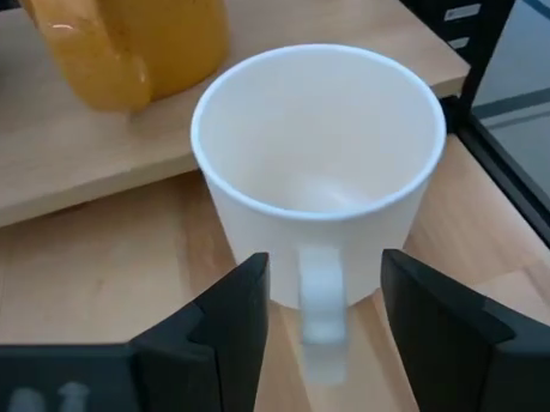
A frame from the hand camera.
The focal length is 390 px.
Which would survive longer if the image were gradually cropped from the left: the yellow mug seen at <136, 32> or the small white glazed ceramic mug seen at <320, 126>?
the small white glazed ceramic mug
Suppose the picture is mirrored left-to-right. Is the small white glazed ceramic mug seen at <320, 126> then to the right or left of the yellow mug seen at <136, 32>?
left
